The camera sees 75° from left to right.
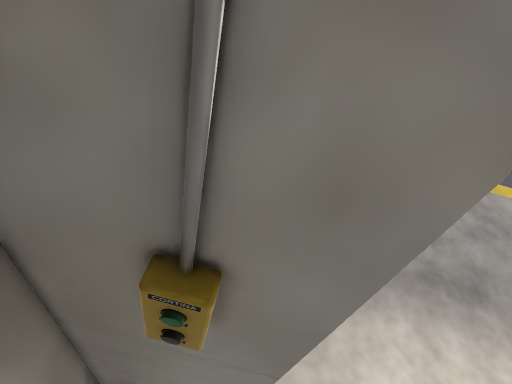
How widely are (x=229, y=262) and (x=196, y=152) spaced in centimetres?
20.6

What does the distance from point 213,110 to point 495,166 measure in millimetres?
225

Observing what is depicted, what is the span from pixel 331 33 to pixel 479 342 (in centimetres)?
245.6

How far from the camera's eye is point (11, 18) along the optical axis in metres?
0.24

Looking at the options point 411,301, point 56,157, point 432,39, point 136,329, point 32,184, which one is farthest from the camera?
point 411,301

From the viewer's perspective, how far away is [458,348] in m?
1.96

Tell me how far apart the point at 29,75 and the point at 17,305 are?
0.52m

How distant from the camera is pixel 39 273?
23.11 inches

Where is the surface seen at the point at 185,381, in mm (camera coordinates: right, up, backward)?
(-212, -569, -993)

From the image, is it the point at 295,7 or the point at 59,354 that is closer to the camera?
the point at 295,7

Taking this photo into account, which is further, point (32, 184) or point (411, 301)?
point (411, 301)

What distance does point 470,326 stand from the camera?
2076 millimetres

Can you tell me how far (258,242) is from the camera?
15.41 inches

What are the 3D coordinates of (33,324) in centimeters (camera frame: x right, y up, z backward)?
(-46.0, -27.4, -68.4)

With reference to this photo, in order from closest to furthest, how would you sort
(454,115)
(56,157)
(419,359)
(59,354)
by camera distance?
1. (454,115)
2. (56,157)
3. (59,354)
4. (419,359)

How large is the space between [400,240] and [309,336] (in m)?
0.31

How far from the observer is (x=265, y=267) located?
43.0 cm

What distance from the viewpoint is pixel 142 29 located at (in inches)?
9.04

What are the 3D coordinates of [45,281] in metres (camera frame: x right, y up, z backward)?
(-0.388, -0.165, -0.610)

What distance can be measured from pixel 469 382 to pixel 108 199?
2258mm

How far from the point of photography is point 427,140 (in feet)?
0.82

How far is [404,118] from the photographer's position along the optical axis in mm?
242

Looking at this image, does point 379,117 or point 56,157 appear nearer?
point 379,117
